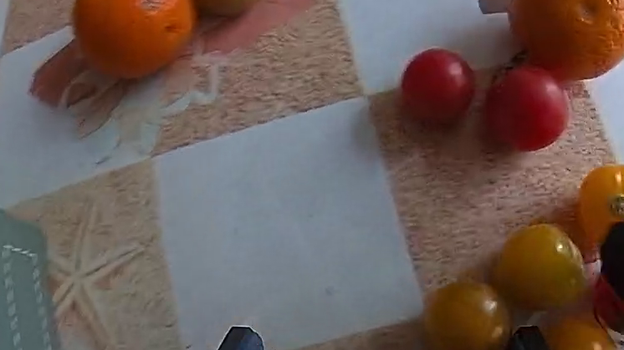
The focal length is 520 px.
Query: What is the Euclidean distance between the yellow tomato at pixel 539,268 and the red cherry tomato at pixel 526,102, in cm? Digits only.
Result: 4.2
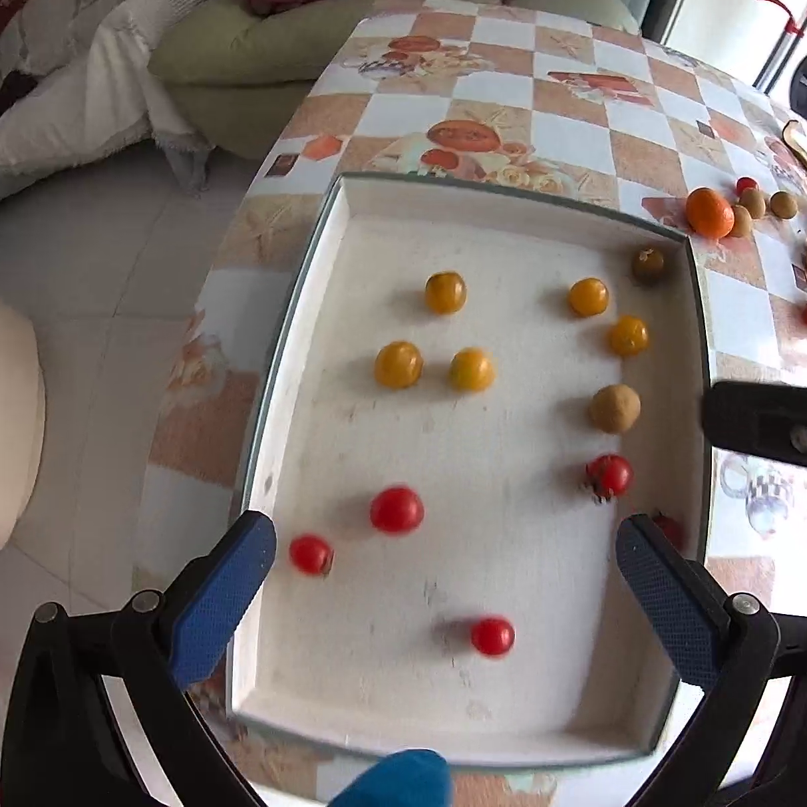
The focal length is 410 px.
Query: What is the Euclidean distance between the red tomato at pixel 397,511 and the matte tan round fruit at pixel 615,406, in cm? Digits only.
Result: 11.0
